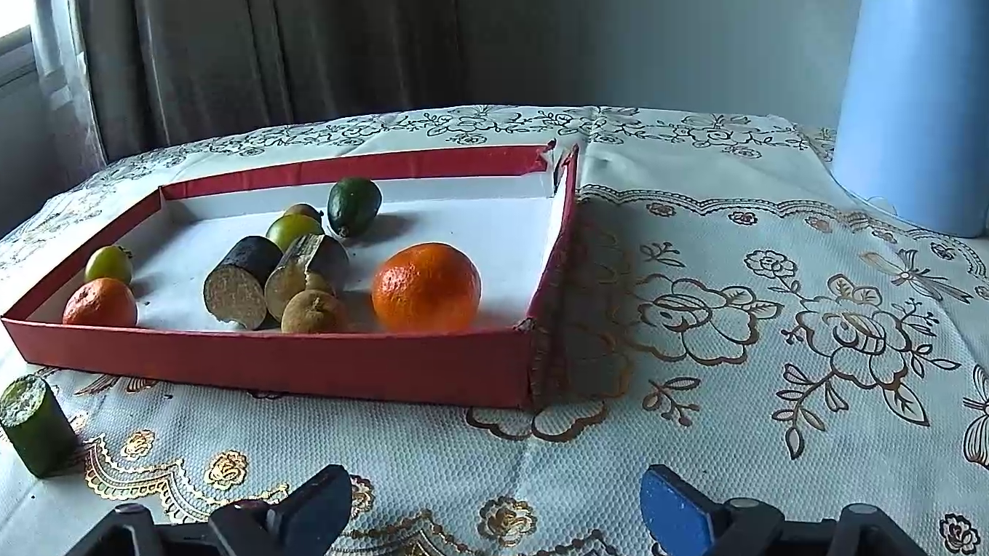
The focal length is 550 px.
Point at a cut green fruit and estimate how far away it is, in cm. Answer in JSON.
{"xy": [354, 201], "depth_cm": 30.0}
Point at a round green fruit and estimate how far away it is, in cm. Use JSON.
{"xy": [111, 260], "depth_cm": 27.5}
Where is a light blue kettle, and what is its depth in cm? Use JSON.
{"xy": [928, 148], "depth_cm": 27.0}
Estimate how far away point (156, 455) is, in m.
0.184
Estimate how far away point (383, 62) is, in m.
1.067
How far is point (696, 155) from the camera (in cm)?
39.3
